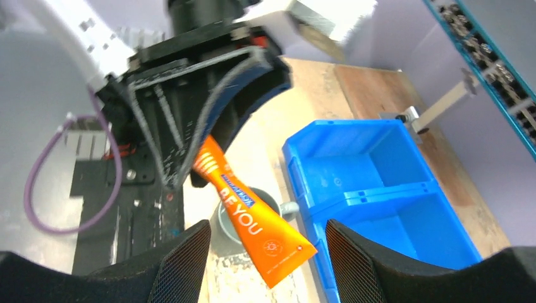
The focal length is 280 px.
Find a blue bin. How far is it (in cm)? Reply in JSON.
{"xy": [363, 183], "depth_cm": 58.3}
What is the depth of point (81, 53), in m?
0.346
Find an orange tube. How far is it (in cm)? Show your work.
Pixel: (278, 247)
Opposite edges: (200, 151), (293, 269)
Size in the image = sqrt((293 - 200)^2 + (269 - 151)^2) = 150 px
True size: about 11.2 cm
Depth = focal length * true size / size in the image = 280 * 11.2 / 150 = 20.9 cm
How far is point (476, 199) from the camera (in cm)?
65.7
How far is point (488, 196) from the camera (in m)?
0.665
